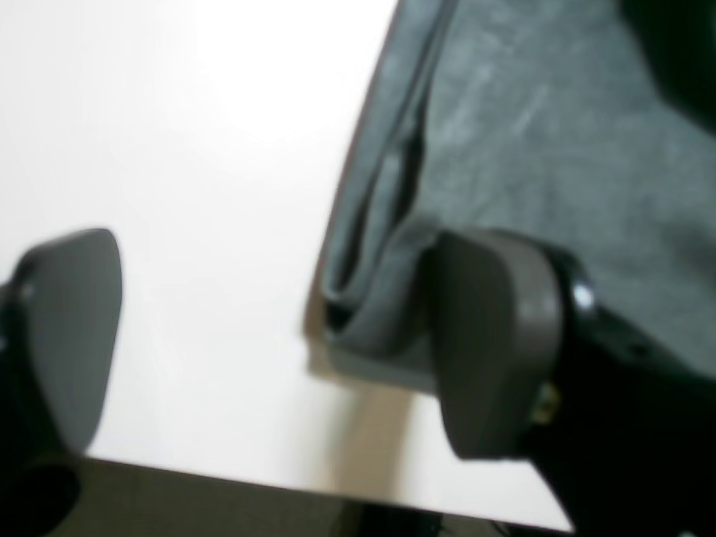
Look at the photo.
### So how far away from us is the t-shirt at (x=632, y=154) in this picture?
The estimated depth of the t-shirt at (x=632, y=154) from the camera is 136 mm.

### How far back from the lens is point (x=296, y=292)?
Point (x=296, y=292) is at a depth of 118 mm.

### distance camera point (x=526, y=14)
From where the picture was taken, point (x=526, y=14) is about 125 mm away.

### Which is the closer of the two, point (x=375, y=436) or point (x=457, y=247)?
Measured from the camera, the closer of point (x=375, y=436) and point (x=457, y=247) is point (x=457, y=247).

### What is the range offset of point (x=487, y=52) behind point (x=43, y=147)?
From the camera, point (x=487, y=52) is more distant than point (x=43, y=147) by 20 mm.

### Quick sanity check: point (x=230, y=182) more than 300 mm out from the camera? Yes or no?
no

